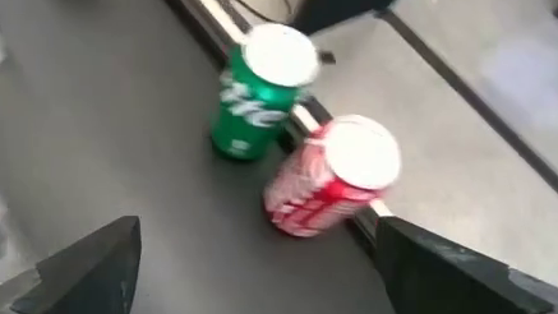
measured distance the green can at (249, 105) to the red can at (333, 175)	82 mm
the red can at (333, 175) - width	63 mm
